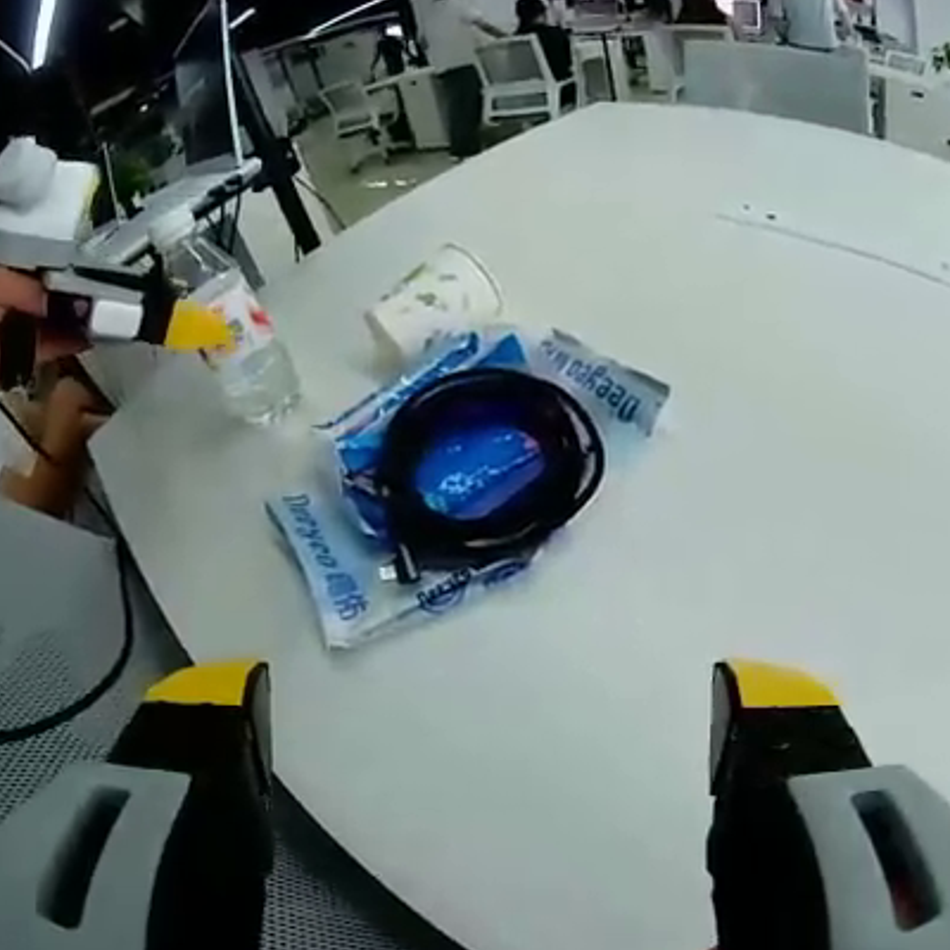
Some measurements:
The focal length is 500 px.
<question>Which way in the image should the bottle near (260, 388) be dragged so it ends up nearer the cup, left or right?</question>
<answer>Right</answer>
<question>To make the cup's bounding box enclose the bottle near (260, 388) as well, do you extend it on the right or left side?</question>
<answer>Left</answer>
